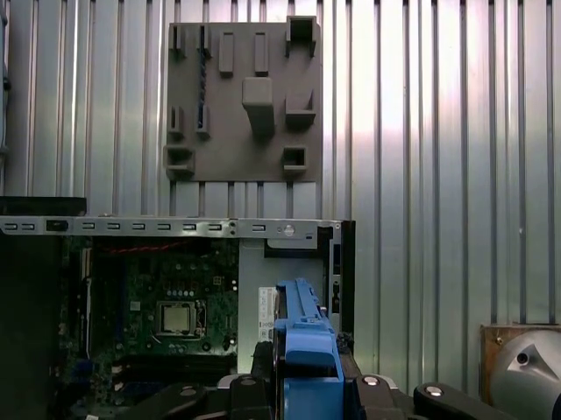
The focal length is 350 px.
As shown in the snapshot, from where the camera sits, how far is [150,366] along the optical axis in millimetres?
443

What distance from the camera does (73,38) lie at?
47.6 cm

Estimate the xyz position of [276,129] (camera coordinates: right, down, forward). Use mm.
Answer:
(-5, -114, 464)

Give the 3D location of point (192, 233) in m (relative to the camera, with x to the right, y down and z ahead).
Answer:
(-0.076, 0.017, 0.298)

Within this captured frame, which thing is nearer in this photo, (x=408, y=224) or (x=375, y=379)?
(x=375, y=379)

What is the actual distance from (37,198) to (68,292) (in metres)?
0.170

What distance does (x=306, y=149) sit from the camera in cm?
42.5

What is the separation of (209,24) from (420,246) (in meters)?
0.414

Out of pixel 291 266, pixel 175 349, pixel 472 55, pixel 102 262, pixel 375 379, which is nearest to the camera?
pixel 375 379

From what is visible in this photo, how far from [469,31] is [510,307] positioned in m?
0.385

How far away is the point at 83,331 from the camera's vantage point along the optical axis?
37.9cm

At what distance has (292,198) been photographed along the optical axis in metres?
0.469

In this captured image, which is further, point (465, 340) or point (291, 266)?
point (465, 340)

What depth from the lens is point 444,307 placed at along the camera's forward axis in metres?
0.465

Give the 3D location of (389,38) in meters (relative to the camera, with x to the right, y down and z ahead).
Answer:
(0.151, -0.243, 0.476)

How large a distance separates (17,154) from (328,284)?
0.461 m

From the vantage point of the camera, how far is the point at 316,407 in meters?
0.117

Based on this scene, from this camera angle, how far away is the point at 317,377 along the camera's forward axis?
12.1 centimetres

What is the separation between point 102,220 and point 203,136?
0.197 m

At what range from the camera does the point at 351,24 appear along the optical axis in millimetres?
477

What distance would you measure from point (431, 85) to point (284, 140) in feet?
0.715

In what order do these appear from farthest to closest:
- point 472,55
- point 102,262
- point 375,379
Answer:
point 472,55, point 102,262, point 375,379

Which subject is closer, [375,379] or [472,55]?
[375,379]
